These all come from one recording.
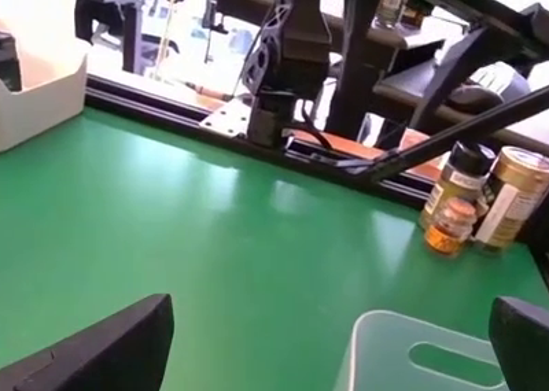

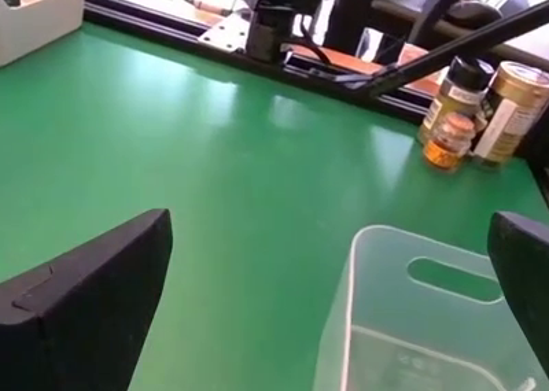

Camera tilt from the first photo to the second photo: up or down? down
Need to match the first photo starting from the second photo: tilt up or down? up
